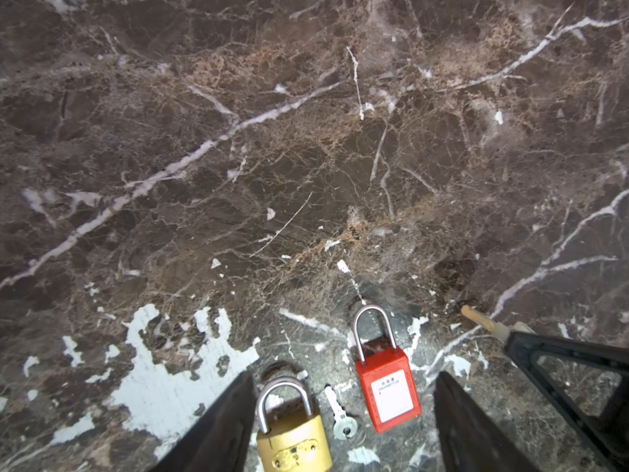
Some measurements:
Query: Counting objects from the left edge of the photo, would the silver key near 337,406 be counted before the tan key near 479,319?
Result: Yes.
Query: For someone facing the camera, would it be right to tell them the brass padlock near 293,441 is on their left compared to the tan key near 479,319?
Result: No.
